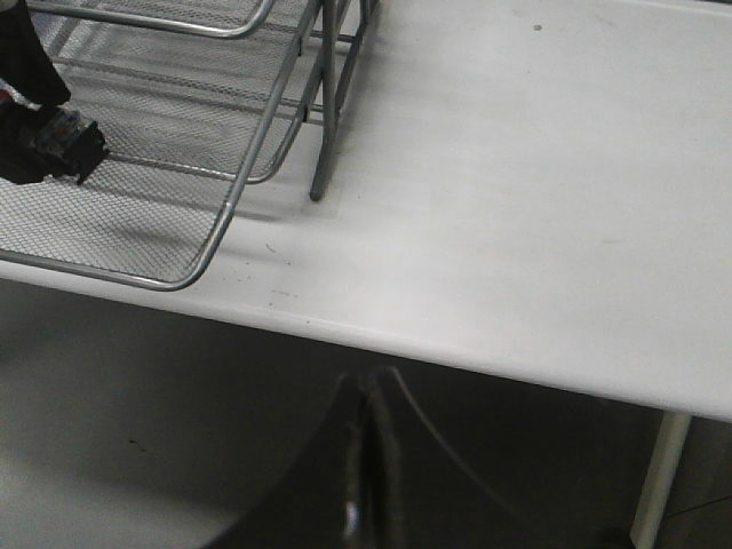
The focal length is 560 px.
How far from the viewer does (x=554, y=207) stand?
474mm

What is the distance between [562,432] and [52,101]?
938 mm

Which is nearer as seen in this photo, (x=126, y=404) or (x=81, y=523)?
(x=81, y=523)

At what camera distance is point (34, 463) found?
3.524 ft

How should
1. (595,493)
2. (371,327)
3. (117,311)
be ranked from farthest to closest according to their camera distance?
(117,311)
(595,493)
(371,327)

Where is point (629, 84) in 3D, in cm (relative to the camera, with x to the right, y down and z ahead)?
(26.1, -17.3, 55.6)

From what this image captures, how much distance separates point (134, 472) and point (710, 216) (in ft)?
3.361

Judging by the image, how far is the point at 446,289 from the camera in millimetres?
431

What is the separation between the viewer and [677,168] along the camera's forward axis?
0.500m

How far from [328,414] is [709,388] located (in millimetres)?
392

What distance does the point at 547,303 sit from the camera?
1.396 feet

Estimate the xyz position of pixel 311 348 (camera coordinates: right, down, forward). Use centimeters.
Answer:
(-9.6, 16.4, 106.0)

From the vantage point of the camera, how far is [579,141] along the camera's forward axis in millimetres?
515

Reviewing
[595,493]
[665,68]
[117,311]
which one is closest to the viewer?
[665,68]

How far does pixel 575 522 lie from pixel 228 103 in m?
0.903

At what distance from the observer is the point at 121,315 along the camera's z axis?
110.0cm

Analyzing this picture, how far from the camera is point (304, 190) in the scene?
48.0cm

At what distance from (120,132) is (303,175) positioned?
0.563 feet

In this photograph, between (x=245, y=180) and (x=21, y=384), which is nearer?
(x=245, y=180)

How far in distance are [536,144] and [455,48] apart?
146 millimetres

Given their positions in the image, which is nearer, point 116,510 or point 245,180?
point 245,180

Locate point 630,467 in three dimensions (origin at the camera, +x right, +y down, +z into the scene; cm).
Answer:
(47.7, 36.6, 101.0)

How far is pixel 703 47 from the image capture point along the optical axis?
587 millimetres
